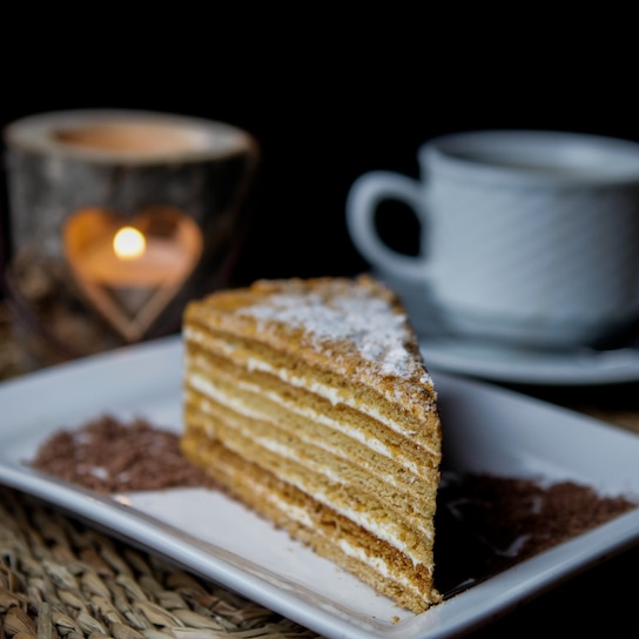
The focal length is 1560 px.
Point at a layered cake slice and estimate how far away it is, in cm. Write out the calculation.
Location: (322, 422)
Opposite edges: (237, 290), (435, 600)
Apparent size = √((435 - 237)² + (600 - 290)²) = 368 px
Actual size ≈ 10.2 cm
Distance = focal length × actual size / apparent size = 1560 × 10.2 / 368 = 43.2 cm
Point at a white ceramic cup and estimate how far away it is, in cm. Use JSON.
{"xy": [523, 231], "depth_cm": 52.1}
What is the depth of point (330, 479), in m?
0.426
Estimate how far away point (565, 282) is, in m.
0.525
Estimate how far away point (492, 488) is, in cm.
44.8
